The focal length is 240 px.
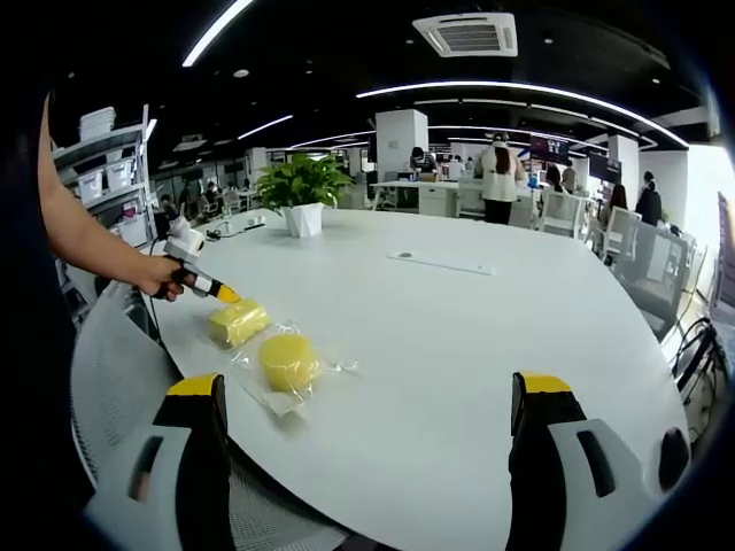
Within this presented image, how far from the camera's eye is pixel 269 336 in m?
0.370

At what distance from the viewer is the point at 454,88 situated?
11.495 feet

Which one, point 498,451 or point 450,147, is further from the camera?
point 450,147

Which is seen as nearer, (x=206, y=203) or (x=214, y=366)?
(x=214, y=366)

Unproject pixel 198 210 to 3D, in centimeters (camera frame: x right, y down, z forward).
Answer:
(-446.1, -157.8, 500.6)

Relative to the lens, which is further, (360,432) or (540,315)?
(540,315)

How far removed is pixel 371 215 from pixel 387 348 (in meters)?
0.970

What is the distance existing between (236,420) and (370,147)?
630.2 centimetres

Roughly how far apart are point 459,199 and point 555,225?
4.739ft

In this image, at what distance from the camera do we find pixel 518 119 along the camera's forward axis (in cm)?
437.8

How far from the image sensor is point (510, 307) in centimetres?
40.8

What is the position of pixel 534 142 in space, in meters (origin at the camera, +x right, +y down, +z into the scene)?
(2.114, -1.646, 2.239)

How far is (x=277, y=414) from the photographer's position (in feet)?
0.754

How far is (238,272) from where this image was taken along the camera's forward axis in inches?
24.78

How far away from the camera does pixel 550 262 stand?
0.582 m

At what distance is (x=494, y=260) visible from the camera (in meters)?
0.621

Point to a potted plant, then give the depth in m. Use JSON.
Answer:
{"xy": [302, 191], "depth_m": 0.819}

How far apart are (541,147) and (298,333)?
339.6 centimetres
